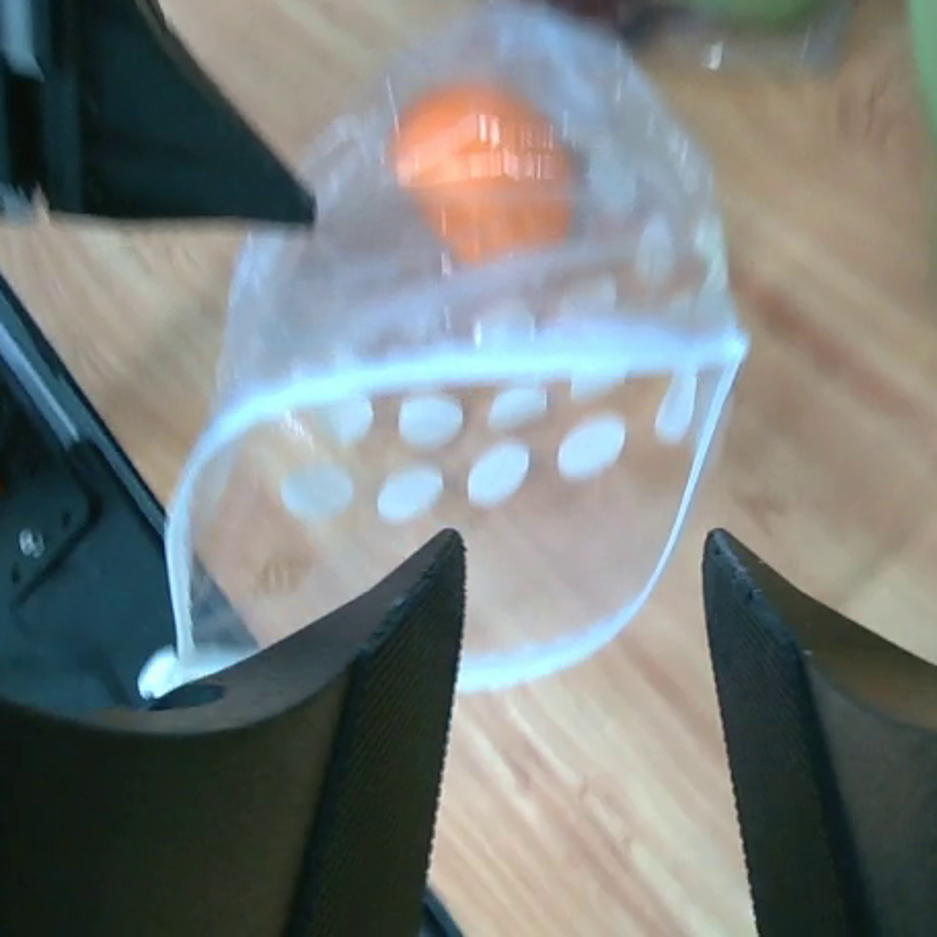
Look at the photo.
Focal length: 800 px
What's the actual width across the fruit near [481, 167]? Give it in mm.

About 63 mm, judging by the image.

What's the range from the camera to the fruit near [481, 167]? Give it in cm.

30.4 cm, roughly.

